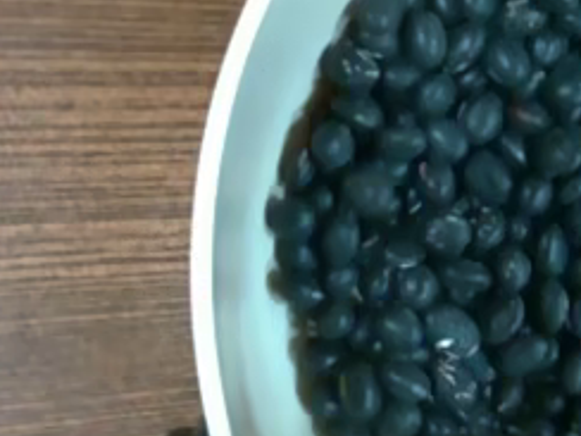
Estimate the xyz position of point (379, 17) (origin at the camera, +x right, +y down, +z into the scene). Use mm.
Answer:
(16, -35, 134)

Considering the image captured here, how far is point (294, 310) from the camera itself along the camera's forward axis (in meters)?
0.136

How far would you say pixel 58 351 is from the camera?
0.147 m

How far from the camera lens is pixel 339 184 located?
13.8cm

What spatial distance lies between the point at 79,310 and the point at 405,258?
6.2 cm

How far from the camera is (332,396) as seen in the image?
0.449 feet

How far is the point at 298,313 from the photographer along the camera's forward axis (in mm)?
137

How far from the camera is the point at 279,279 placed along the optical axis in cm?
13.6

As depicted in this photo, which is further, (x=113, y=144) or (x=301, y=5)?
(x=113, y=144)

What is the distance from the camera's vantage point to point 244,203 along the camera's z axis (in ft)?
0.418

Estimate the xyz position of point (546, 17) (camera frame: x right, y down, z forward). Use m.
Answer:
(0.047, -0.037, 0.138)

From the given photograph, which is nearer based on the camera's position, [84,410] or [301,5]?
[301,5]

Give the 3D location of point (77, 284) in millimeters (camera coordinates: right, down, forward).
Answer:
(-39, 12, 149)

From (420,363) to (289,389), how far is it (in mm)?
24

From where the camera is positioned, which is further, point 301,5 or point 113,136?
point 113,136

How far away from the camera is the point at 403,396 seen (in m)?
0.135

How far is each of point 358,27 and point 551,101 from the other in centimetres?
3.8

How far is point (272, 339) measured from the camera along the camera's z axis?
5.28 inches
